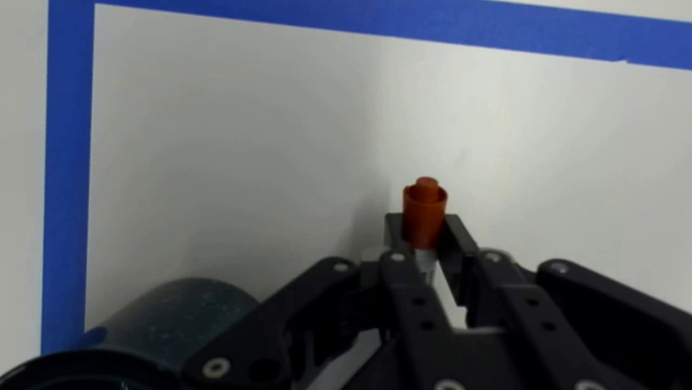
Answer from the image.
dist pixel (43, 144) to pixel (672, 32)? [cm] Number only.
33.5

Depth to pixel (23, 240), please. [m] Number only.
0.218

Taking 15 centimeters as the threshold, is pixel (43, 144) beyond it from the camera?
Yep

